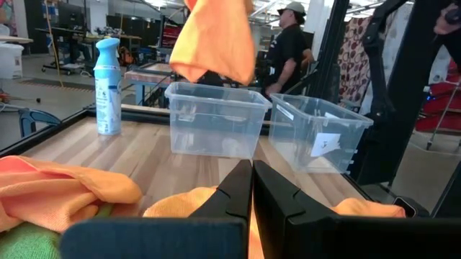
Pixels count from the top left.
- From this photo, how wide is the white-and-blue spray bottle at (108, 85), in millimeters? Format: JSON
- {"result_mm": 57}
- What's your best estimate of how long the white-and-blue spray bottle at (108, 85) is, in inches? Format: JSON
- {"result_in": 10}
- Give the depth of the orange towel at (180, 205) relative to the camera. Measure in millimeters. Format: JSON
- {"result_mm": 321}
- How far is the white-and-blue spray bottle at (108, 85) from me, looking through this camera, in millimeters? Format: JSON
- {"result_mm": 577}
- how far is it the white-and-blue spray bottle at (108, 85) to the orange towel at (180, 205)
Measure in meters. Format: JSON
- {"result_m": 0.41}
